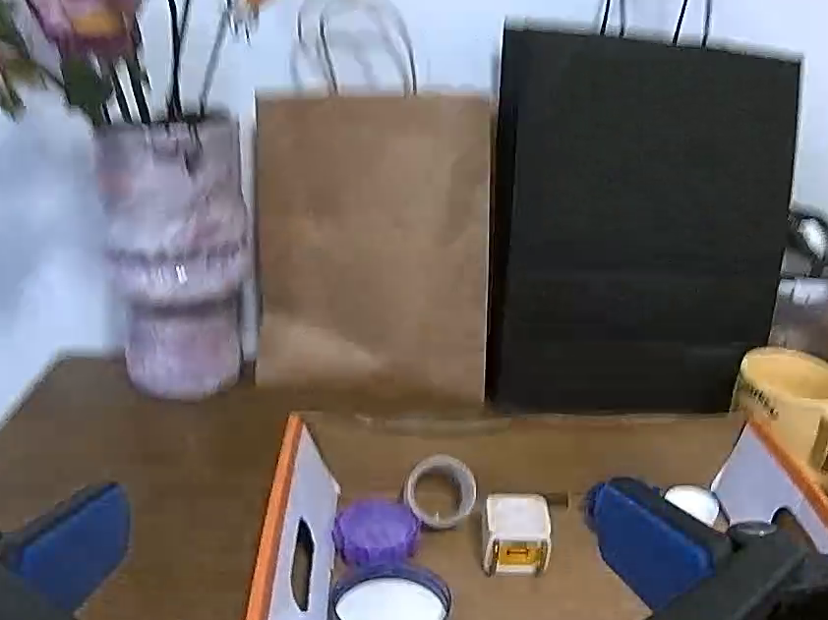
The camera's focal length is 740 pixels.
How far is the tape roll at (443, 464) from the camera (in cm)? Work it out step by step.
Real size ≈ 4.9 cm
Edges: (415, 465), (466, 516)
Size in the image = √((466 − 415)² + (516 − 465)²) = 72 px
Distance = focal length × real size ÷ size in the image = 740 × 4.9 ÷ 72 = 50.4 cm
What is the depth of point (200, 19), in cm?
62.8
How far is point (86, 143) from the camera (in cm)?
67.6
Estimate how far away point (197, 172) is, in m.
0.568
